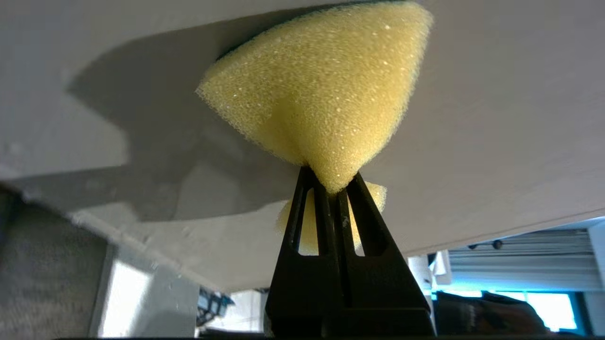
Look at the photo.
Prompt: Give me the range from the camera to the point at column 155, row 286. Report lengths in centimetres. A rough figure will do. Leave out the unit.
Response: 29

Prompt: how far away is the point at column 137, row 276 from the point at column 155, row 286
Report lengths in centimetres. A rough figure will do. Leave out the unit.
Response: 2

Prompt: For the point at column 172, row 315 and the point at column 85, row 288, which is farther from the camera?
Response: point at column 172, row 315

Prompt: Give the depth of the point at column 126, row 259 relative to the camera. Report lengths in centimetres. A rough figure will do. Leave out the unit.
Response: 27

Prompt: Give me the range from the camera to the point at column 137, row 276. Report lengths in centimetres. A rough figure will do. Leave out the unit.
Response: 27

Prompt: For the log: distance between the point at column 38, row 318 and the point at column 126, row 259? Report lengths in centimetres. A rough figure will do. Leave out the unit.
Response: 7

Prompt: which one is more distant the point at column 125, row 288 or the point at column 38, row 318
Response: point at column 125, row 288

